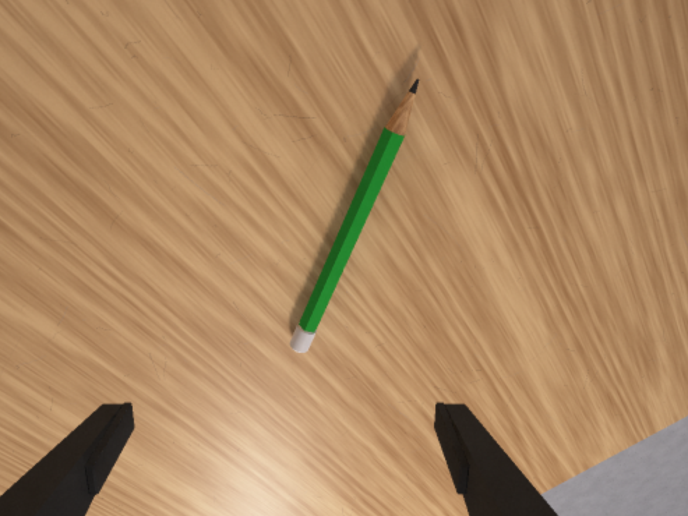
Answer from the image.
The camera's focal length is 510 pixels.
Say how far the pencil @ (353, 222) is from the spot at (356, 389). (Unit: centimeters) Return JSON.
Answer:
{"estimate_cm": 10}
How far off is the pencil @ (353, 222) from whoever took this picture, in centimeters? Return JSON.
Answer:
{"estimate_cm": 21}
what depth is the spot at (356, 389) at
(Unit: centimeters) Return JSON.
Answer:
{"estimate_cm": 27}
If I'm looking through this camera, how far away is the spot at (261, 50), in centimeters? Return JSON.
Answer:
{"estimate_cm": 17}
